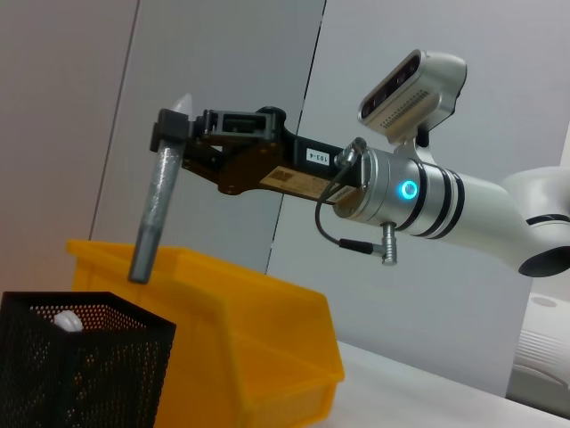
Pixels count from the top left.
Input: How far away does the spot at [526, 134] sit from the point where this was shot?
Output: 795 millimetres
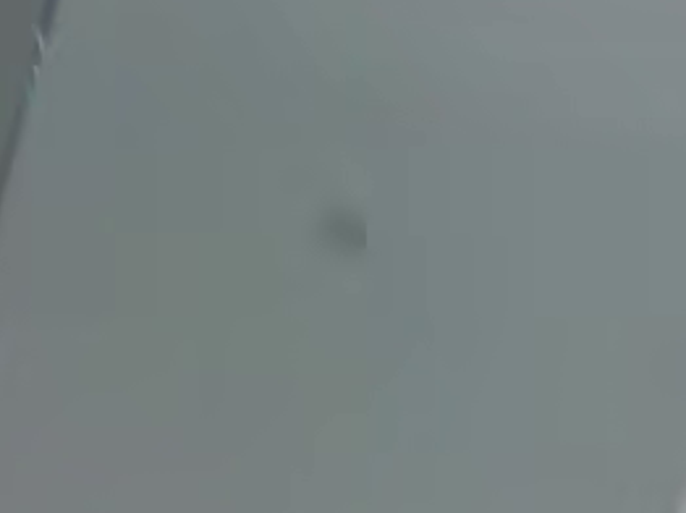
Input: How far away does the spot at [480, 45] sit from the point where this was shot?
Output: 869 millimetres
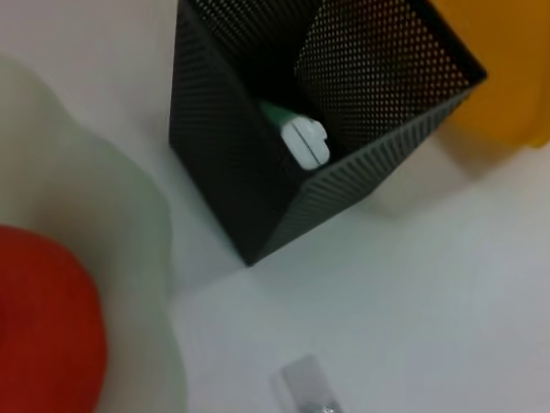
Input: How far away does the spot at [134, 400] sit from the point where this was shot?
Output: 210 millimetres
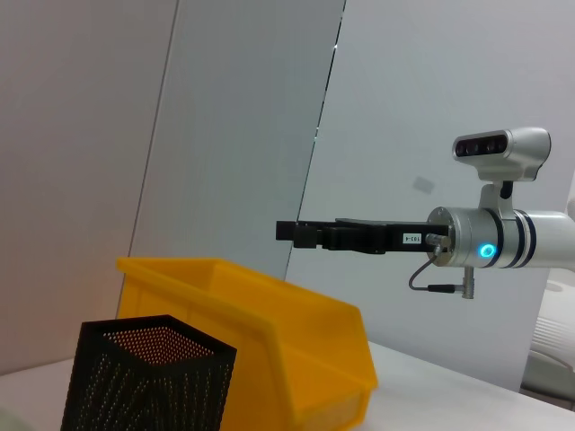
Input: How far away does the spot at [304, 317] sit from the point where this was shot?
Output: 542 millimetres
